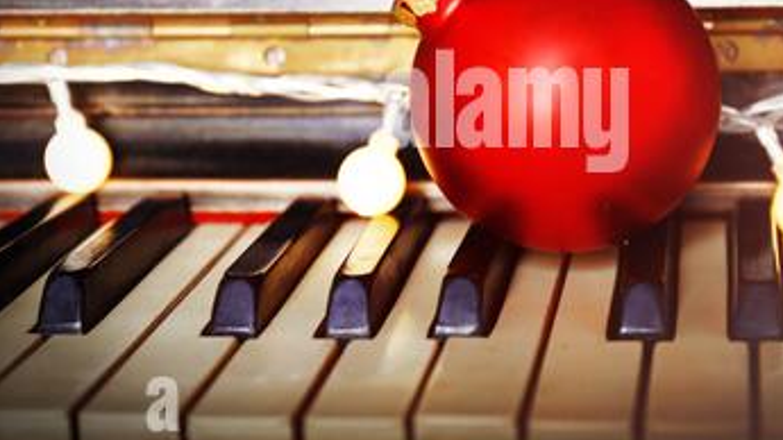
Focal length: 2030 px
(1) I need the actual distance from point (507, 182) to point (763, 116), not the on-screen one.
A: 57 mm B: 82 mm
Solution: B
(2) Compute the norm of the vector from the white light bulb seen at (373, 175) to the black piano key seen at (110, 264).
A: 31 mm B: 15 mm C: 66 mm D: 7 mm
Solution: C
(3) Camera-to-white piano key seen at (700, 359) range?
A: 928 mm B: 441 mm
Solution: B
